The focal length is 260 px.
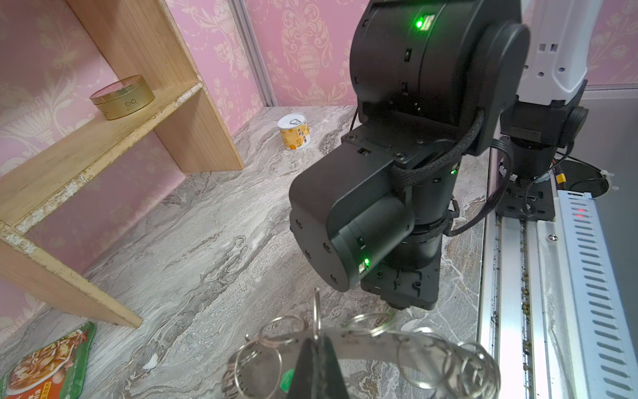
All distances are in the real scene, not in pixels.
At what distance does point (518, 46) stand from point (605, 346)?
32.3 cm

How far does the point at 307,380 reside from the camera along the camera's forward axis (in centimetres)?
7.1

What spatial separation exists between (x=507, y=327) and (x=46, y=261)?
542mm

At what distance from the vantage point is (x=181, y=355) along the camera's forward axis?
35.8 cm

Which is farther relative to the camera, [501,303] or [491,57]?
[501,303]

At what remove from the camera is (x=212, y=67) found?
0.772 m

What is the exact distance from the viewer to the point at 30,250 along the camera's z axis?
0.284 m

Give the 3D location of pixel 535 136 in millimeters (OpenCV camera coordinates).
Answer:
(296, -81, 353)

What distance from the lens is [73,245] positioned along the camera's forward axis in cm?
54.2

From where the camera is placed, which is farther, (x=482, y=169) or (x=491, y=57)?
(x=482, y=169)

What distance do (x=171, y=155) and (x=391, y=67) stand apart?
0.709m

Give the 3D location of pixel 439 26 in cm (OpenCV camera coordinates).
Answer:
(5.7, -7.7, 12.3)

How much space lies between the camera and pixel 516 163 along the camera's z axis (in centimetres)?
40.6

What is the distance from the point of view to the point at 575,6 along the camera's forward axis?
0.845 ft

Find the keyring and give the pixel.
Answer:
(371, 341)

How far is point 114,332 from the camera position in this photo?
41.1cm

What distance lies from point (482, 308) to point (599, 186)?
27.8cm

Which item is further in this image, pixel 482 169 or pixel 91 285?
pixel 482 169
